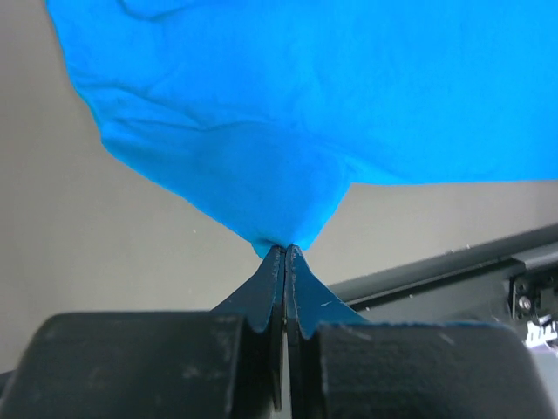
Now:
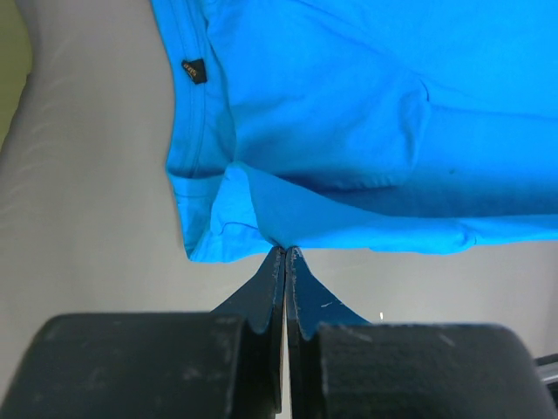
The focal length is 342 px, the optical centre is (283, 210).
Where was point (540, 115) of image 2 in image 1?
out of view
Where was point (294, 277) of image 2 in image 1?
on the gripper
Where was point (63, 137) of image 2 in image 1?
out of view
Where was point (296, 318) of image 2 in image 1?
on the gripper
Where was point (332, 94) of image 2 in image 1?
out of view
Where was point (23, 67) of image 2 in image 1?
out of view
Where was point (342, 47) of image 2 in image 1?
out of view
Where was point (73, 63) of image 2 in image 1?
out of view
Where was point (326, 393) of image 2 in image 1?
on the gripper
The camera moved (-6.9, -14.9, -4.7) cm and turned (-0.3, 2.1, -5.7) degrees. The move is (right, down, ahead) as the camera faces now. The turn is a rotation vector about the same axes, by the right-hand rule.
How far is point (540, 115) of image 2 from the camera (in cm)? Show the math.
Match in image 1: out of view, so can't triangulate
Estimated depth ≈ 33.0 cm
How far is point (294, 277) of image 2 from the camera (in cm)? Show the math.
Match in image 1: it moves with the camera, so can't triangulate
Estimated depth ≈ 10.6 cm
